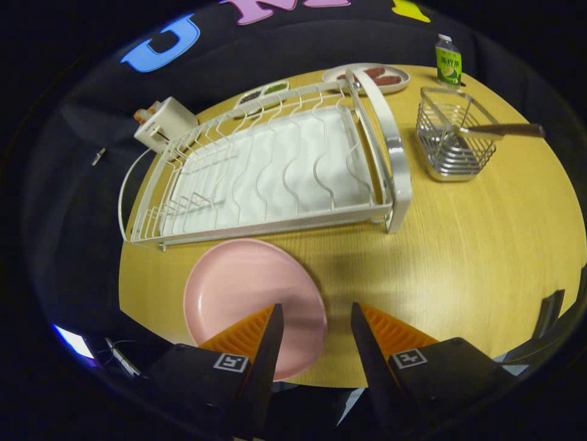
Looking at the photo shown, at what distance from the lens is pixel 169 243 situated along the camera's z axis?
1.058ft

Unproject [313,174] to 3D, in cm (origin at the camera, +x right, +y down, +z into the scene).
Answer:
(2.5, -7.0, 25.7)

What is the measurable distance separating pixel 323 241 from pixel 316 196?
64 millimetres

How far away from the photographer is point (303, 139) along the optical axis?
29.1 cm

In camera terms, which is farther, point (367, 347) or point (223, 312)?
point (223, 312)

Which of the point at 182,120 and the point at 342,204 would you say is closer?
the point at 342,204

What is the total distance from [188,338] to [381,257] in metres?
0.326

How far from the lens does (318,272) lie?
20.8 cm

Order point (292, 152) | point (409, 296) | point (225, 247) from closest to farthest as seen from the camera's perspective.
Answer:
point (409, 296) < point (225, 247) < point (292, 152)

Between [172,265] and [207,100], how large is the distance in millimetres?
691

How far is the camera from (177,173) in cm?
41.4

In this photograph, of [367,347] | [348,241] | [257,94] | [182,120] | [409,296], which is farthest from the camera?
[257,94]

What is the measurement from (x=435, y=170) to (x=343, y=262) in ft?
0.515

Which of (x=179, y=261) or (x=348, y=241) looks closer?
(x=348, y=241)

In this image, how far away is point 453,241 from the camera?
0.159 m

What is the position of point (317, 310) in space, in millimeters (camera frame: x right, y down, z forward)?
(21, 103, 180)

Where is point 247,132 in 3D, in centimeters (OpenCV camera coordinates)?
(-9.5, -19.9, 35.7)

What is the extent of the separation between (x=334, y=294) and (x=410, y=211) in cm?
13.2

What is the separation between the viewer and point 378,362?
65 millimetres

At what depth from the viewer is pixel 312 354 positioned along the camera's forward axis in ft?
0.519

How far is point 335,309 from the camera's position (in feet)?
0.604

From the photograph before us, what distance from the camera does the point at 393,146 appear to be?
101mm

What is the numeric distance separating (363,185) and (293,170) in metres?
0.101
